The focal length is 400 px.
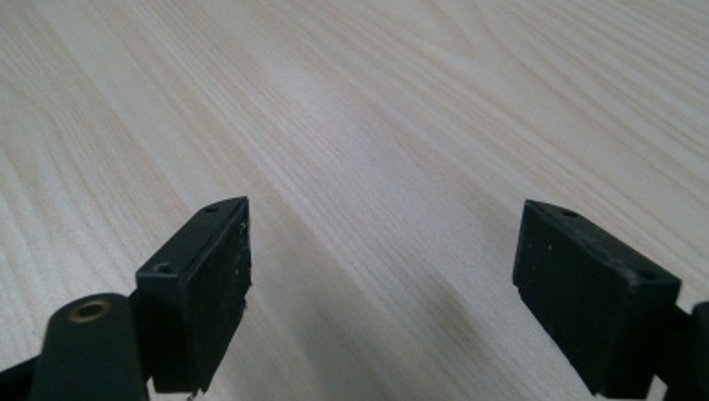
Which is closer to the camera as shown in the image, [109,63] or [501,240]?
[501,240]

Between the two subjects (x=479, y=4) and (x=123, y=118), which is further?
(x=479, y=4)

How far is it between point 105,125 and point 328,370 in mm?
122

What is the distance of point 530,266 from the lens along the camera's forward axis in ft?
0.30

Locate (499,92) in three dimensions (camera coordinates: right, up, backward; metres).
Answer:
(0.059, 0.044, -0.162)

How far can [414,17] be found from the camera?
17.7cm

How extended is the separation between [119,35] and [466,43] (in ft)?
0.49

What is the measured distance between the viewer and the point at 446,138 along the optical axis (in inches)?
5.99

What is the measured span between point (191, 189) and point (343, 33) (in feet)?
0.30

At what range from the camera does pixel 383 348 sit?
121 mm

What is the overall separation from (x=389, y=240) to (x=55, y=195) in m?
0.12

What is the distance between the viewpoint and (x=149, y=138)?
0.15 meters

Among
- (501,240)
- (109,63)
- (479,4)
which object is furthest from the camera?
(479,4)

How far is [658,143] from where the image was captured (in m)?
0.15

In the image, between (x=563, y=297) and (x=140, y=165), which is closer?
(x=563, y=297)

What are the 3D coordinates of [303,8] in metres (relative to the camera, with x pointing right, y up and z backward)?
(-0.023, 0.087, -0.177)

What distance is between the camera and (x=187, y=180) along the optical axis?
141mm

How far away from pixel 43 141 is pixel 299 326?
0.390ft

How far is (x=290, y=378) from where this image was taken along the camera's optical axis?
0.12m

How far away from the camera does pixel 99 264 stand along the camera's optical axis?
127 millimetres

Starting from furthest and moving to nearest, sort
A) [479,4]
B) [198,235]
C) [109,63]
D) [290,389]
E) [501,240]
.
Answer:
[479,4] → [109,63] → [501,240] → [290,389] → [198,235]

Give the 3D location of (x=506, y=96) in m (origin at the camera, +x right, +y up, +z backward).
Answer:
(0.061, 0.042, -0.161)

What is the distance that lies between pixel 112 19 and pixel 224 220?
0.14m
